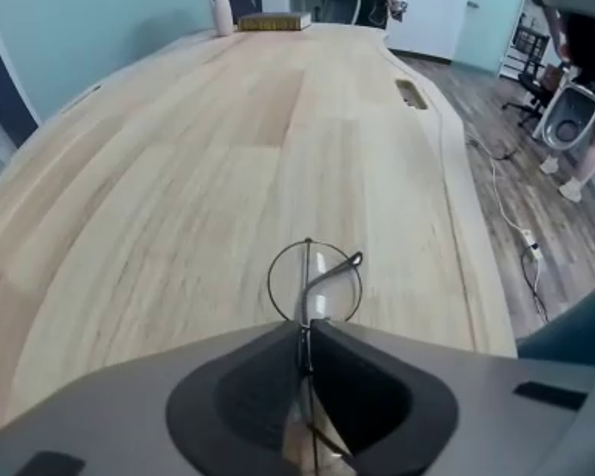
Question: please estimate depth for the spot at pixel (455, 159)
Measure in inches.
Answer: roughly 7.8 in

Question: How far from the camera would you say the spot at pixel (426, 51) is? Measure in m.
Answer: roughly 2.506 m

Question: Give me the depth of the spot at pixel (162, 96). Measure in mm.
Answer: roughly 297 mm

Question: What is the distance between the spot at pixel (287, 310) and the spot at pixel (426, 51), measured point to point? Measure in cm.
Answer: roughly 412.2 cm

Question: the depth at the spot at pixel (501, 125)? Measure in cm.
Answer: roughly 156.1 cm

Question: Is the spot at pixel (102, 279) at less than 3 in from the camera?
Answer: no

